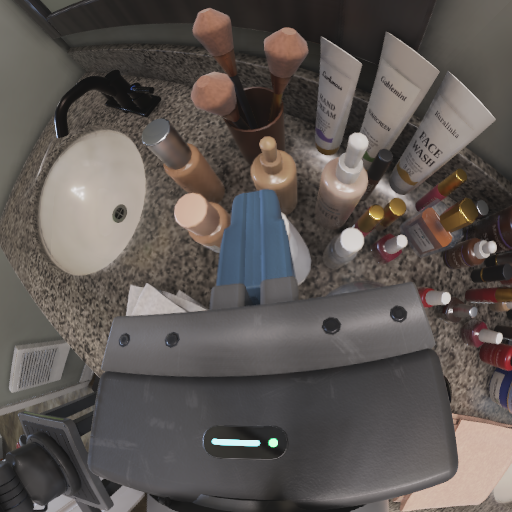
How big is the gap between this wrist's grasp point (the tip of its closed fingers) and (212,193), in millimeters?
216

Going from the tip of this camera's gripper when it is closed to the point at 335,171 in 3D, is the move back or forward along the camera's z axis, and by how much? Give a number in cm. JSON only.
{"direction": "forward", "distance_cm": 8.6}

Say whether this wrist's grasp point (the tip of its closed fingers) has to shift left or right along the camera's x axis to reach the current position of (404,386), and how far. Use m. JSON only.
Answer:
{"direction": "right", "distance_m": 0.030}

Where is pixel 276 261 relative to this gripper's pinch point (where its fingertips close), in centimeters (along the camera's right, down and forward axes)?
(0.4, 2.0, -4.4)

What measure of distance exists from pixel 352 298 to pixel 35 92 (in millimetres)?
807

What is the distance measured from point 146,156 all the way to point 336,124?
1.022 ft

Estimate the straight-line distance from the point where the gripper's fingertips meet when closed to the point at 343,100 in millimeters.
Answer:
191

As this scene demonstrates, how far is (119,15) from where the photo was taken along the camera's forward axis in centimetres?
23.8

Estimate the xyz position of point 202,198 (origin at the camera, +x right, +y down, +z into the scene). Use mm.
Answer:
(-49, -53, 232)

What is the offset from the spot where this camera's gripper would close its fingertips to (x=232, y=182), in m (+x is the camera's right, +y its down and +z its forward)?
(-0.037, -0.088, 0.234)

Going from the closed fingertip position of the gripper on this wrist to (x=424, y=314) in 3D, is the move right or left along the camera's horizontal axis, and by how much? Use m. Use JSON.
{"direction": "right", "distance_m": 0.040}

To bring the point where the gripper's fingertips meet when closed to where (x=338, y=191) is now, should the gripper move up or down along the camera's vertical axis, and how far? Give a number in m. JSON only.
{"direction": "up", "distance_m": 0.038}

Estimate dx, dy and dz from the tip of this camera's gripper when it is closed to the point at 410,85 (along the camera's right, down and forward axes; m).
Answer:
(0.127, -0.125, 0.029)

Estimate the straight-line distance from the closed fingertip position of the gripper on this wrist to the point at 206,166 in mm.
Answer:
187

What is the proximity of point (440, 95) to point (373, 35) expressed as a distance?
0.079m

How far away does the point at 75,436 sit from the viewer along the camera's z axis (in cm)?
27.6

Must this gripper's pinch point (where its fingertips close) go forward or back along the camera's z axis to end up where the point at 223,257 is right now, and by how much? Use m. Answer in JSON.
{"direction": "back", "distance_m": 0.037}

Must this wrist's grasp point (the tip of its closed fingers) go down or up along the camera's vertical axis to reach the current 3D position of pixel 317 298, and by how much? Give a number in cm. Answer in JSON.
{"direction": "down", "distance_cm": 2.9}

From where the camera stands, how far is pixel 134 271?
37.2cm

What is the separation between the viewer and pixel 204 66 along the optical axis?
32.9 centimetres
